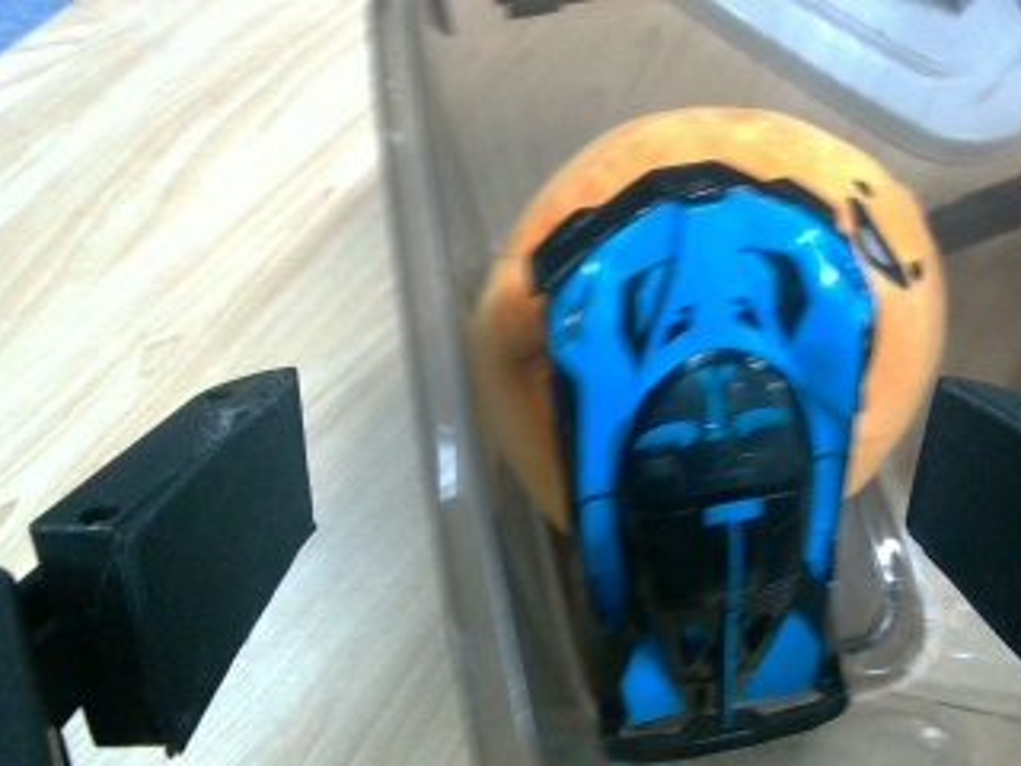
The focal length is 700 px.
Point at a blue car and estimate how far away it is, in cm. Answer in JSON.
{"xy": [703, 285], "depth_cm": 13.2}
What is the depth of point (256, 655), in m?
0.238
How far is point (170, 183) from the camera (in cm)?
31.2
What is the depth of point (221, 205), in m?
0.306
